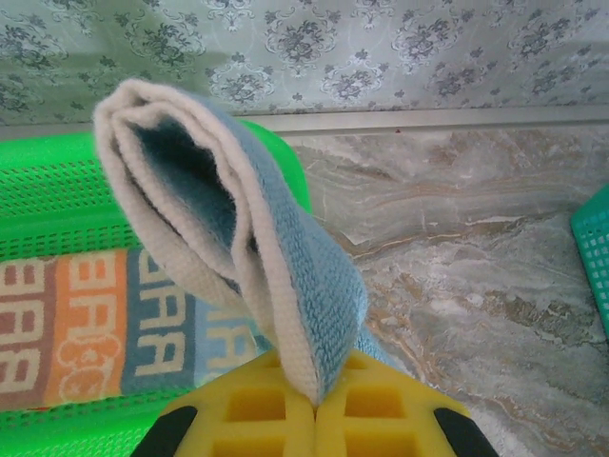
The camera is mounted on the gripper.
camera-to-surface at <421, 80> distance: 400 mm
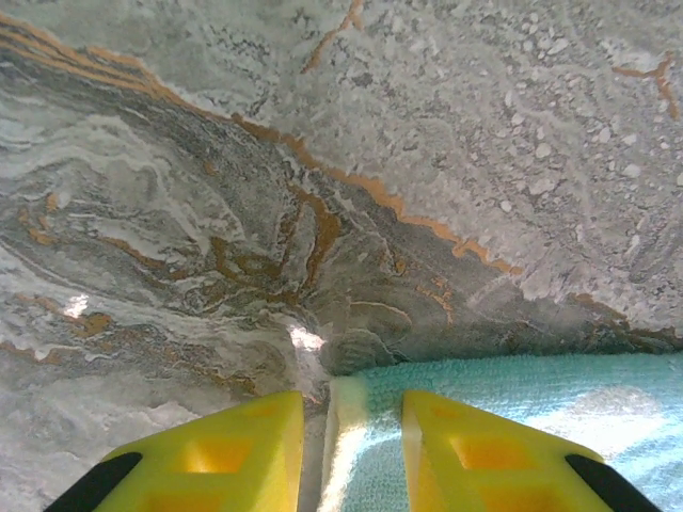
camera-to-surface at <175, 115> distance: 71 mm
